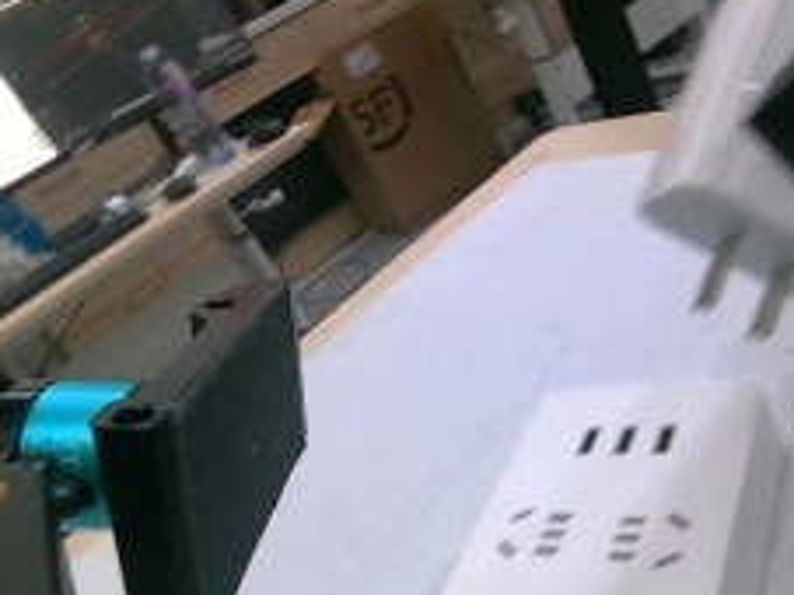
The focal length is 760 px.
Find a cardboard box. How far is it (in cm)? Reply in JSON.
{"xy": [410, 134], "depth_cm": 270.3}
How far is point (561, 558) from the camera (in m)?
0.228
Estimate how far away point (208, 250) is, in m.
2.377
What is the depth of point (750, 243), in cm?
14.4
